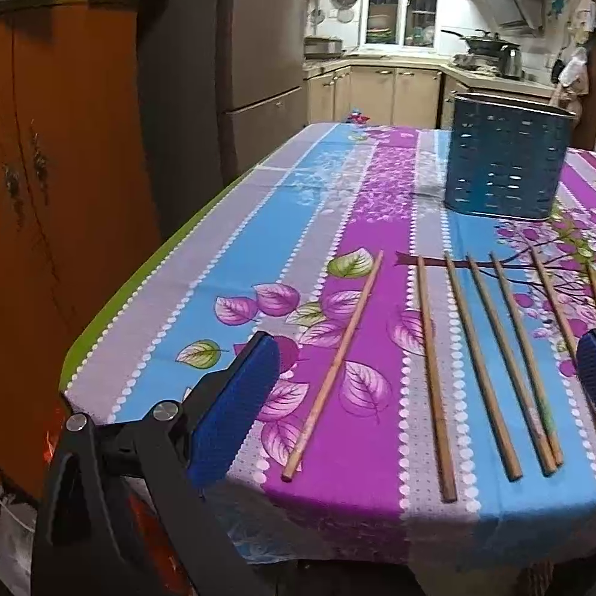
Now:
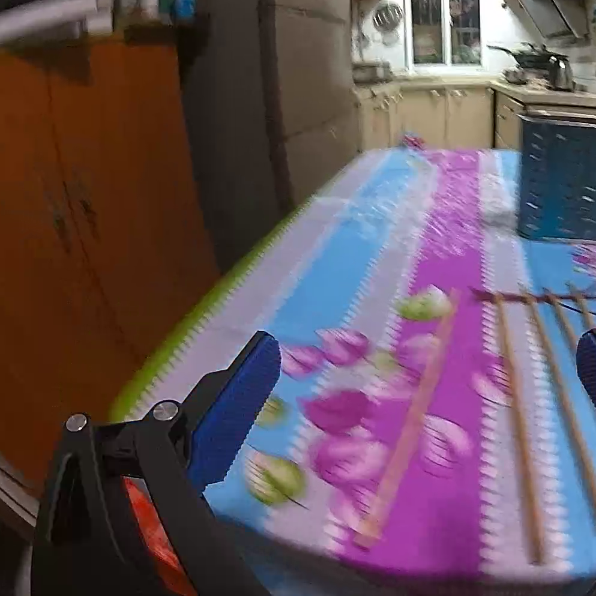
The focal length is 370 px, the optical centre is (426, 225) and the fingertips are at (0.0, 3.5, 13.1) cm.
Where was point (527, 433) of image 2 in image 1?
[442, 382]
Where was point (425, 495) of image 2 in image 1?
[346, 433]
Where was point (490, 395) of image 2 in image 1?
[410, 347]
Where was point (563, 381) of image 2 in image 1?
[477, 338]
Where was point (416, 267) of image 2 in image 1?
[346, 230]
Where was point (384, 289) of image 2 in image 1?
[317, 250]
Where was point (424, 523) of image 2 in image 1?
[344, 459]
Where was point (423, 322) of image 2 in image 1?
[350, 279]
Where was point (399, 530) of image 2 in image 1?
[320, 463]
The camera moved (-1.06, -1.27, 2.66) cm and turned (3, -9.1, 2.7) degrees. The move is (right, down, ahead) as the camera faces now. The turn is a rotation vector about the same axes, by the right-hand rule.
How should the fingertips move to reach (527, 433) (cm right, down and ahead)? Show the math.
Same point in image 1: (442, 382)
Lens distortion: too large to triangulate
Estimated depth ≈ 19.7 cm
Right of the camera ≈ 6.3 cm
Down from the camera ≈ 12.9 cm
Offset = (right, down, depth) − fingertips = (6.3, 12.9, 19.7) − (0.0, 3.5, 13.1) = (6.3, 9.4, 6.6) cm
Between the fingers? no
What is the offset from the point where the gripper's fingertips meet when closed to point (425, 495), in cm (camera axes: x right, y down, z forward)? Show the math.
Same point in image 1: (346, 433)
Lens distortion: too large to triangulate
Estimated depth ≈ 16.3 cm
Right of the camera ≈ 0.0 cm
Down from the camera ≈ 14.8 cm
Offset = (right, down, depth) − fingertips = (0.0, 14.8, 16.3) − (0.0, 3.5, 13.1) = (0.0, 11.3, 3.2) cm
Between the fingers? no
